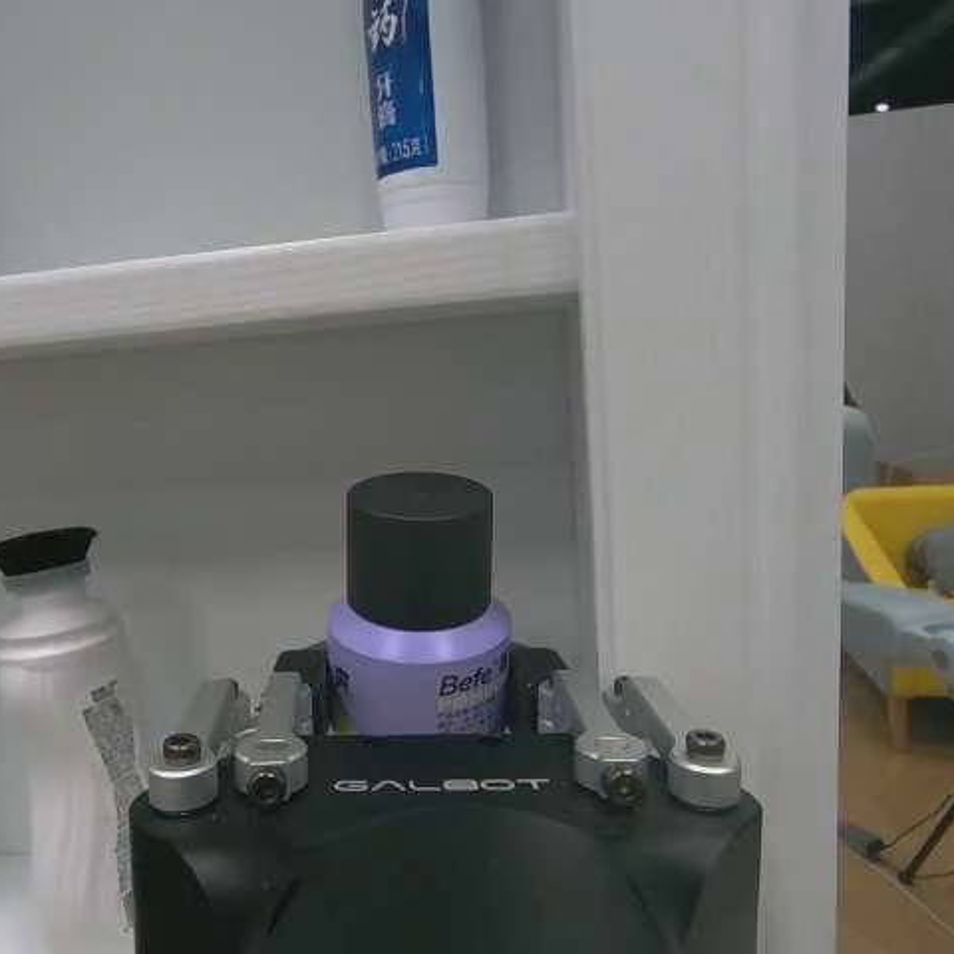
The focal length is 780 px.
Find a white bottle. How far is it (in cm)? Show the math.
Position in the image: (426, 74)
Endpoints: (372, 114), (483, 108)
Span in pixels = sqrt((483 - 372)^2 + (114 - 108)^2) = 111 px
Actual span: about 3.2 cm
Distance from the camera = focal length * actual span / span in pixels = 780 * 3.2 / 111 = 22.5 cm
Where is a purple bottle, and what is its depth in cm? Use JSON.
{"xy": [418, 635], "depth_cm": 17.5}
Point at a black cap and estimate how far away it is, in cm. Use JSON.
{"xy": [38, 551], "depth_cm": 24.9}
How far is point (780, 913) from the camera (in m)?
0.17
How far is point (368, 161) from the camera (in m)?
0.25
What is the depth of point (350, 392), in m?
0.27
